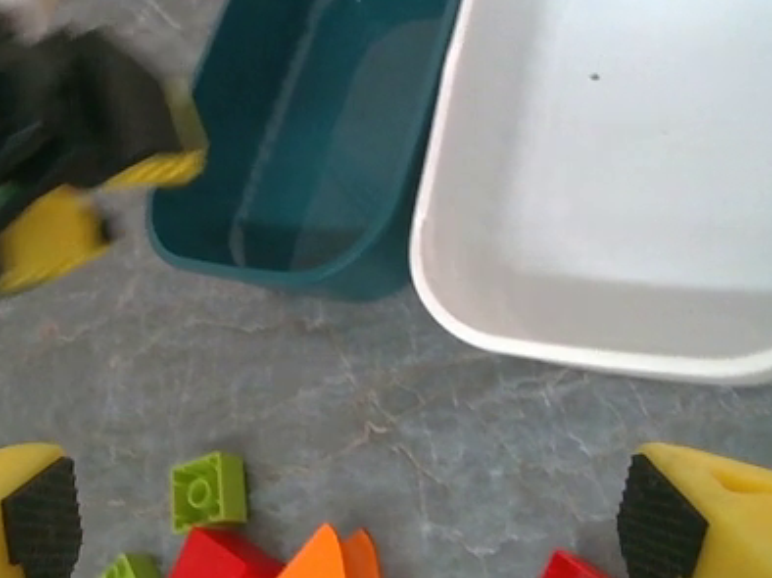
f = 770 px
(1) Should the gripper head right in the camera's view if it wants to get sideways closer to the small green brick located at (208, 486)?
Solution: No.
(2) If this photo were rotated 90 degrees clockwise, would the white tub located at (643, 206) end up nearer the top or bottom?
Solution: Bottom.
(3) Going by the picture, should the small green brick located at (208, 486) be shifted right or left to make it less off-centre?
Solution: Right.
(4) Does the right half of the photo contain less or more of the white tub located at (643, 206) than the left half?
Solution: More.
